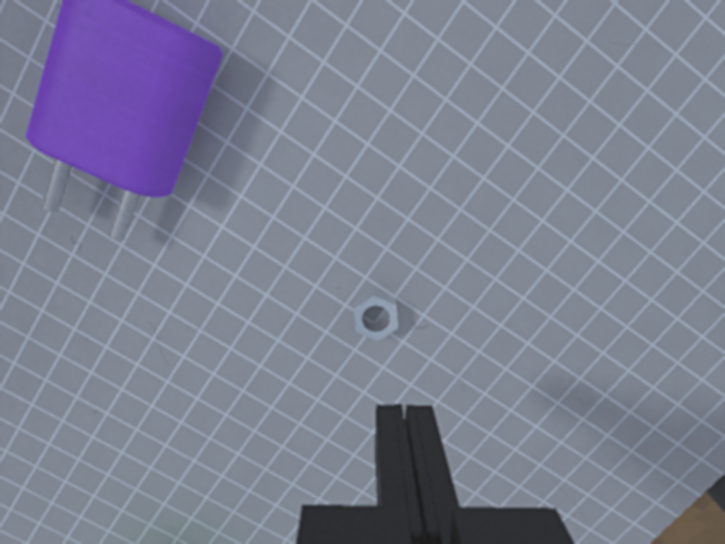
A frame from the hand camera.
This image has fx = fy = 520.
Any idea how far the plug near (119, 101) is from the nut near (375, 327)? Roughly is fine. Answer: That's roughly 93 mm.
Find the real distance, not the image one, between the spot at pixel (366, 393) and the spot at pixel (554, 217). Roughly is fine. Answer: They're about 81 mm apart.
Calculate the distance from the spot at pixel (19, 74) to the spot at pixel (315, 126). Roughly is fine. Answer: Straight line: 82 mm.
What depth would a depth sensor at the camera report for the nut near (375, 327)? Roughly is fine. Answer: The camera is 162 mm from the nut near (375, 327).
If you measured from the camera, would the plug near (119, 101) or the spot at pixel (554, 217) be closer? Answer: The plug near (119, 101) is closest.
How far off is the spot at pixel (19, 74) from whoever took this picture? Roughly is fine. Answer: That's 144 mm.
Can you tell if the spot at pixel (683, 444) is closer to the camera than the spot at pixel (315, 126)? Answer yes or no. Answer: no
